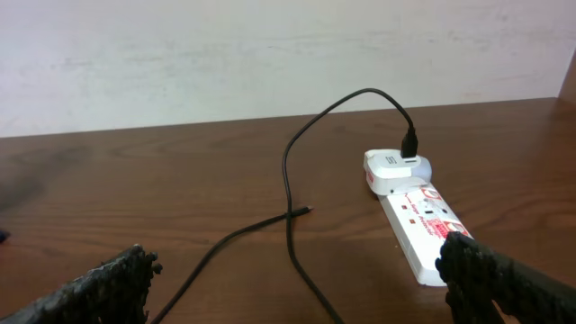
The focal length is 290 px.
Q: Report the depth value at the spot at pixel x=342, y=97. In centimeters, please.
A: 59.4 cm.
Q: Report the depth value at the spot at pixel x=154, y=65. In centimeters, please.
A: 55.7 cm.
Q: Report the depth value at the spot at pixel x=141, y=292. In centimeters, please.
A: 9.1 cm.
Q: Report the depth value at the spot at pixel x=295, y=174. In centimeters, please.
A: 42.9 cm.
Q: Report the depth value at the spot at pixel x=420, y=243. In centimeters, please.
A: 26.9 cm.
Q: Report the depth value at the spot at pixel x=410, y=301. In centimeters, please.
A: 24.7 cm.
